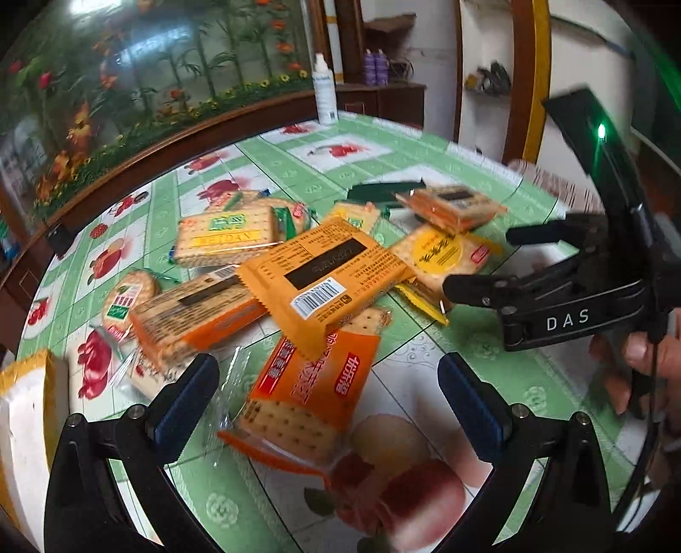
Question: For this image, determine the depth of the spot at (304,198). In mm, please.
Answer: Somewhere near 303 mm.

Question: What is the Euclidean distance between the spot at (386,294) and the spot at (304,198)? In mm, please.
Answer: Around 169 mm.

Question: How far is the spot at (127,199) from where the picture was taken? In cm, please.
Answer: 41.6 cm, roughly.

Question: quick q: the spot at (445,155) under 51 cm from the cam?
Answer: yes

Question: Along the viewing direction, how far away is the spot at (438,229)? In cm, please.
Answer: It's 20.7 cm away.

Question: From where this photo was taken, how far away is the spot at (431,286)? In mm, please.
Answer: Roughly 173 mm.

